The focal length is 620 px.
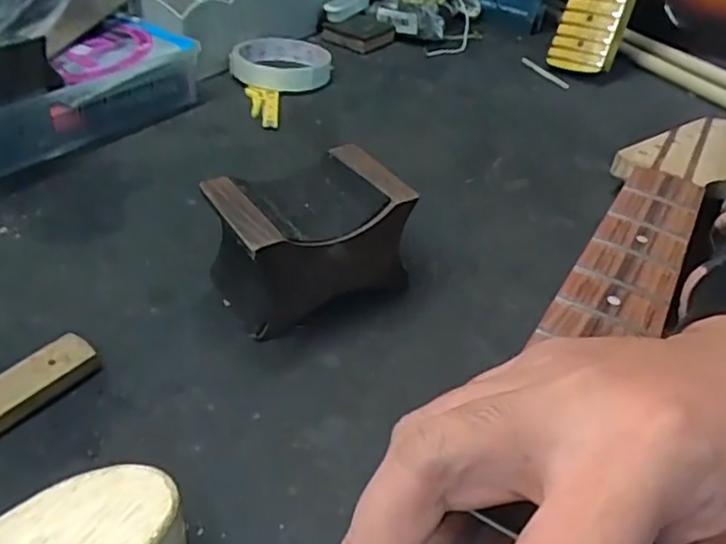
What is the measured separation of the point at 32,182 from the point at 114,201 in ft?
0.174

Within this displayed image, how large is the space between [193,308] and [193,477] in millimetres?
100

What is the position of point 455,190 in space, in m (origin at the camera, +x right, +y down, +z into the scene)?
(0.064, -0.057, 0.432)

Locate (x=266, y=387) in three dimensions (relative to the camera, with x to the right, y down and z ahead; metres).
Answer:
(-0.044, 0.053, 0.286)

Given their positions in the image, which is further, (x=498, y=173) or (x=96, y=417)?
(x=498, y=173)

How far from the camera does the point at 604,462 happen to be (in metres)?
0.156

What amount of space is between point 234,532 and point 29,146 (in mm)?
304

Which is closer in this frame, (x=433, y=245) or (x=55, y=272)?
(x=55, y=272)

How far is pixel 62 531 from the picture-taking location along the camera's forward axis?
191 mm

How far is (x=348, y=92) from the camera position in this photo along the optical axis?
556mm

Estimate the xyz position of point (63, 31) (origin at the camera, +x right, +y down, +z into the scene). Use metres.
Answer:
(-0.216, -0.173, 0.449)

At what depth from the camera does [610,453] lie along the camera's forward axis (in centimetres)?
15.7

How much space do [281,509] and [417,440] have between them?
0.321 feet

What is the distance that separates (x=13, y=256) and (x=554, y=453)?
304mm

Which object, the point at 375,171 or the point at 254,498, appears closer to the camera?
the point at 254,498

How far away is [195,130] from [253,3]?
15.0cm

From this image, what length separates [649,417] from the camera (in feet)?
0.530

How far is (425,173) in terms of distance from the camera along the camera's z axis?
0.448 m

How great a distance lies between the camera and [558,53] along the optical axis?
1.979 feet

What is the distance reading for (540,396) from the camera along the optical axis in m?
0.179

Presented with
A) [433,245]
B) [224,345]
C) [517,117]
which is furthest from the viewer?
[517,117]

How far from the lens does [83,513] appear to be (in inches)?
7.70

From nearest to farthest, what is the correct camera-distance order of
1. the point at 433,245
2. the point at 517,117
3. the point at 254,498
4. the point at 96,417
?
the point at 254,498, the point at 96,417, the point at 433,245, the point at 517,117
